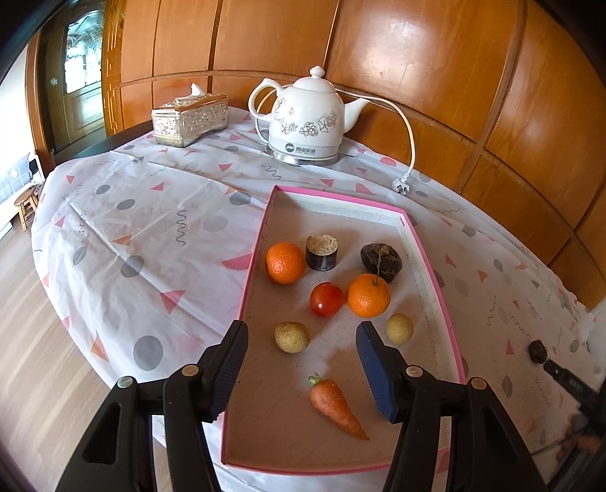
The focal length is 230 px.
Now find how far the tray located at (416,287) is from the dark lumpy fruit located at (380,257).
64 millimeters

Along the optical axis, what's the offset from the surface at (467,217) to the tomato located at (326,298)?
-212 millimeters

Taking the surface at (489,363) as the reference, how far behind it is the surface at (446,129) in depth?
173 millimeters

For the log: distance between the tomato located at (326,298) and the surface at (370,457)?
138 millimeters

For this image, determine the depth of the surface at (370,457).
123 millimeters

